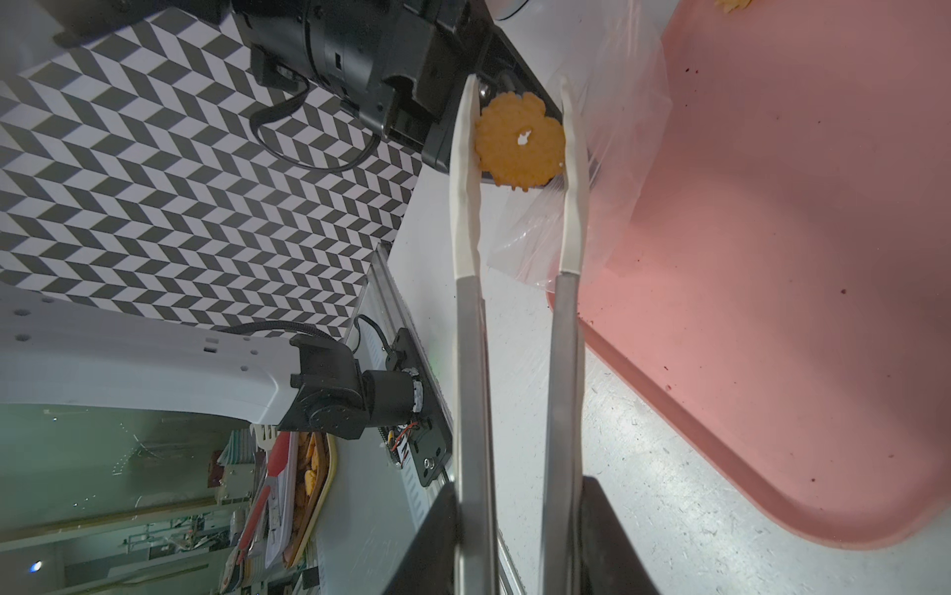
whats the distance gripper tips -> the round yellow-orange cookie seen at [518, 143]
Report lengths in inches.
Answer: Around 4.2 in.
